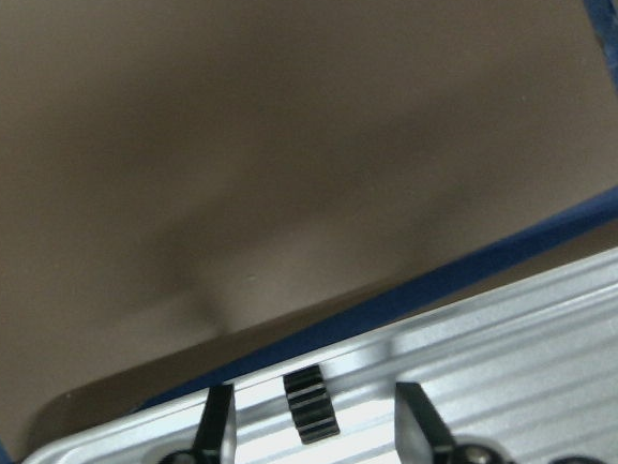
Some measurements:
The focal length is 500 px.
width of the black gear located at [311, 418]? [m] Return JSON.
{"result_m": 0.013}

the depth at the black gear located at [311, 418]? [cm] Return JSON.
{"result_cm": 15.0}

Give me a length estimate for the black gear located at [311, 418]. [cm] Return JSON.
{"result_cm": 2.1}

